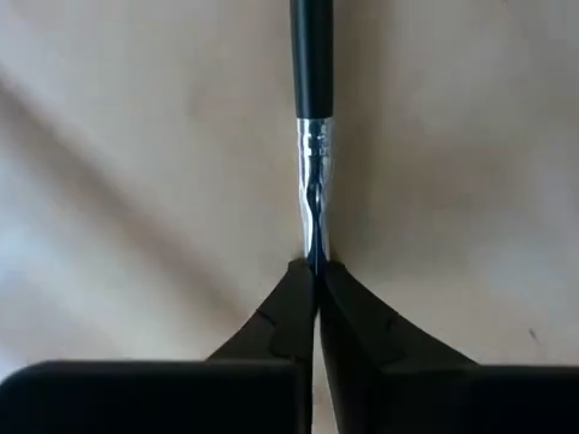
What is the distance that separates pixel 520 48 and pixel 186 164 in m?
0.062

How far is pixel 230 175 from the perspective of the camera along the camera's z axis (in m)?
0.076

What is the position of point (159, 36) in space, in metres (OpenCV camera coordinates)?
(-0.022, -0.030, 0.065)

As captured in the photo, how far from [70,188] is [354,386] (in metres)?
0.067

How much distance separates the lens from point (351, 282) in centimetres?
8.7

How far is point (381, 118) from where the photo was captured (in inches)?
2.81

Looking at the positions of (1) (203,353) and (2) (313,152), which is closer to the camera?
(2) (313,152)

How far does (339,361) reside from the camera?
0.079m

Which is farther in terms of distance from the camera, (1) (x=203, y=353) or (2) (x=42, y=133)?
(1) (x=203, y=353)

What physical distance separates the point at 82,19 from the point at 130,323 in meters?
0.067

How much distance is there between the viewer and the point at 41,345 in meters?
0.099

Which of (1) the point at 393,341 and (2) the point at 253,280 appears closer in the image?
(1) the point at 393,341

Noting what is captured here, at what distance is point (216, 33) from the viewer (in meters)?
0.065

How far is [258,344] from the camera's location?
0.206ft

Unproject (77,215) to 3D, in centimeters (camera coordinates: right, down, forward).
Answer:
(-4.5, 0.0, 8.1)

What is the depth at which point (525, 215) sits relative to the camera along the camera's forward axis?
0.080 meters

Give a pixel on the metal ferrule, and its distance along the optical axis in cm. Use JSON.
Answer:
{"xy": [313, 152], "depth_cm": 7.6}

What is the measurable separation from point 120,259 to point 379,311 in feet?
0.187
